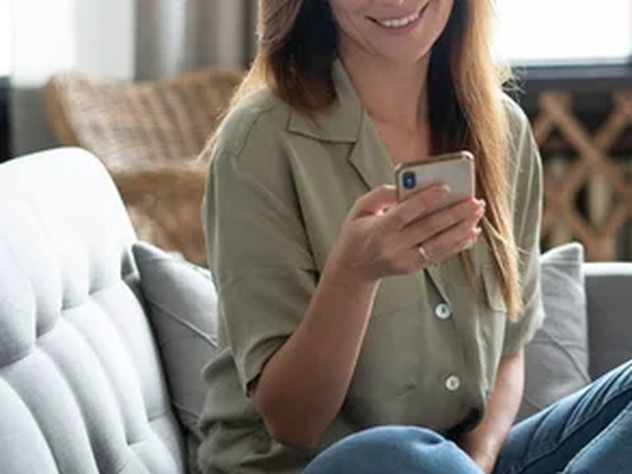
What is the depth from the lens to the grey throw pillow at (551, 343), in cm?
210.5
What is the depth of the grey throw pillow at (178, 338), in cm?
189.8
